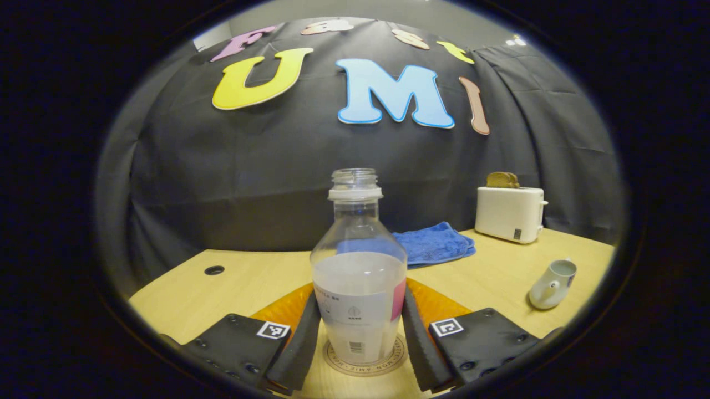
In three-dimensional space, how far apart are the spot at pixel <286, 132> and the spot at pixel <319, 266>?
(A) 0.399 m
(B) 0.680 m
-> A
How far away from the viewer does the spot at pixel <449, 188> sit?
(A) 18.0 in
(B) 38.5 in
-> A
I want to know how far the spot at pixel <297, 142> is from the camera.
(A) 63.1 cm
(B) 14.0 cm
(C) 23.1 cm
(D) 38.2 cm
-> D
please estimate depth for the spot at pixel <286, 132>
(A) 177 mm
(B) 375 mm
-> B
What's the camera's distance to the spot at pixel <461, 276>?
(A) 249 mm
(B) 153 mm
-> A
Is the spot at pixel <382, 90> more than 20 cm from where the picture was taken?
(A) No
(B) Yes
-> B
